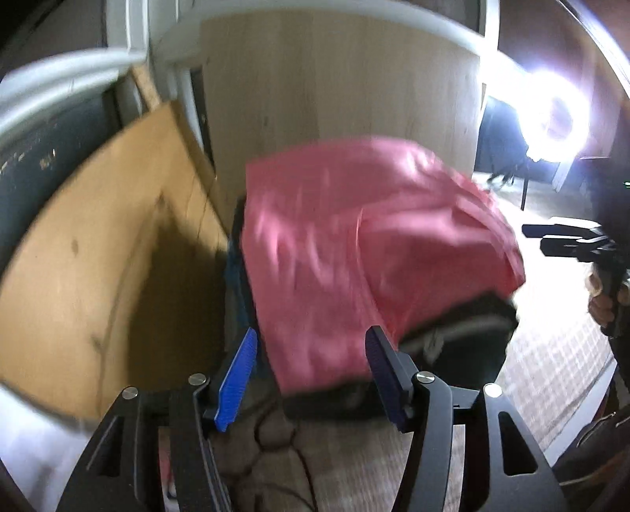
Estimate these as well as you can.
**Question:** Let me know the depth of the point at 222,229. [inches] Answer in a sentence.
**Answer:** Along the camera's viewing axis, the point at 222,229 is 17.5in out.

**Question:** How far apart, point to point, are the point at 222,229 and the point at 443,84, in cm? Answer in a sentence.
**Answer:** As the crow flies, the point at 222,229 to the point at 443,84 is 53.6cm.

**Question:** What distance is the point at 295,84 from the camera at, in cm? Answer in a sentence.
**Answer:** The range from the camera to the point at 295,84 is 31.3cm.

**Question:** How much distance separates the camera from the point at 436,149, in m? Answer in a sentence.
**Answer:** The distance between the lens and the point at 436,149 is 0.421m.

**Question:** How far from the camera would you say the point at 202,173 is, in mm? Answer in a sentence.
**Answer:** The camera is separated from the point at 202,173 by 380mm.

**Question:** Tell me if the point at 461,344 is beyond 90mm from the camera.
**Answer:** yep

